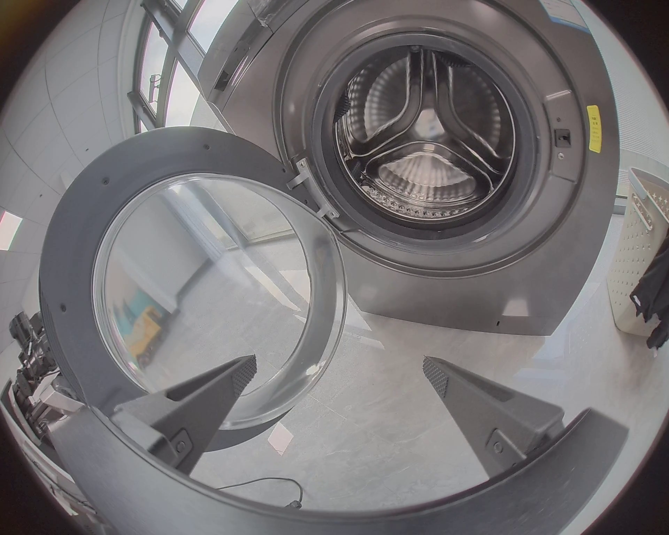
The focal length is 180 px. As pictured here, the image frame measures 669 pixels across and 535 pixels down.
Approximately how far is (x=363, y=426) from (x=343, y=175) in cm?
59.3

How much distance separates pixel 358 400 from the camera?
43.4 cm

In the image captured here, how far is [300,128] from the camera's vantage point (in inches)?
9.40

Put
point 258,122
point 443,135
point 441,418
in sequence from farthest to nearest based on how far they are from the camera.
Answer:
point 443,135 → point 441,418 → point 258,122

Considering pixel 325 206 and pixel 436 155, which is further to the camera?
pixel 436 155

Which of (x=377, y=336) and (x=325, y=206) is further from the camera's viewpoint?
(x=377, y=336)

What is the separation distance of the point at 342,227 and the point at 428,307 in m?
0.289

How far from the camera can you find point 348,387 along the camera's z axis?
477 millimetres

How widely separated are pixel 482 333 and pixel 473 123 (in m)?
0.528

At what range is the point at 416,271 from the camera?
0.352 m

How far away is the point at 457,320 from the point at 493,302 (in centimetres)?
12.3

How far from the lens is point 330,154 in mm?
276

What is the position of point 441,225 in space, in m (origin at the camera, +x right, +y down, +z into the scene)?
(0.194, -0.076, 0.295)

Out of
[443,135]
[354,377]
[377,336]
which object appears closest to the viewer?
[443,135]

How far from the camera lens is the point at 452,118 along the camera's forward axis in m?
0.297

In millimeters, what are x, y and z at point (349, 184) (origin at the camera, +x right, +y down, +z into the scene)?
(28, -162, 332)

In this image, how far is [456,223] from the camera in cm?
27.2

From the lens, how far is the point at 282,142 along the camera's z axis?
0.271 m

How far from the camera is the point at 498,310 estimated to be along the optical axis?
0.983ft

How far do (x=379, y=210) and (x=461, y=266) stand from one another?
0.192m

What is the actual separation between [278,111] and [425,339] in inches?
24.59

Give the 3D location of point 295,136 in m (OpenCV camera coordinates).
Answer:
(-0.065, -0.215, 0.253)

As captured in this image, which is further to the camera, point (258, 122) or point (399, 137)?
point (399, 137)
